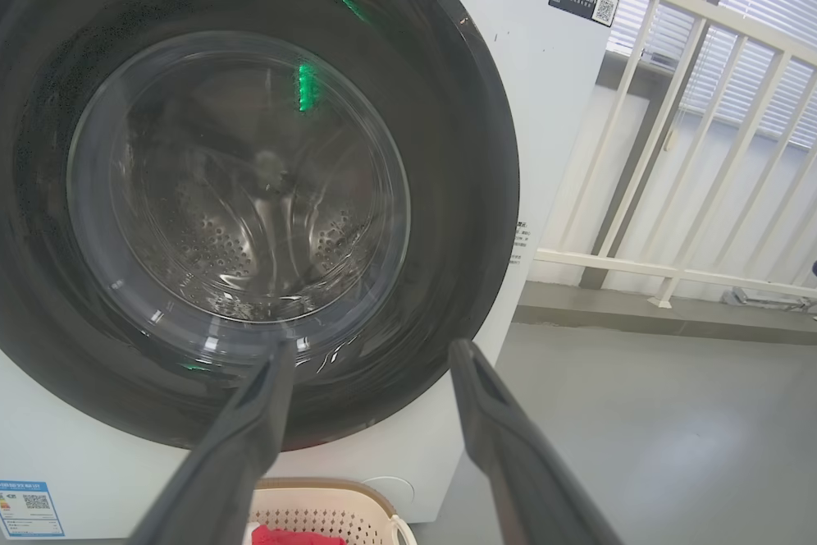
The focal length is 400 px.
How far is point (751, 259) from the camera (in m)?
1.524
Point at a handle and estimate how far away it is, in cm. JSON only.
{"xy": [399, 526], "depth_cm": 49.3}
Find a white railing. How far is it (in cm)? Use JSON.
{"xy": [810, 218], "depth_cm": 147.6}
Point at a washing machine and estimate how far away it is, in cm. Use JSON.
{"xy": [194, 179], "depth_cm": 37.6}
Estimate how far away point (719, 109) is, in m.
1.281
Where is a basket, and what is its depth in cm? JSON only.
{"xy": [333, 507], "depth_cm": 53.0}
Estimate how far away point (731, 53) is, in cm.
119.8
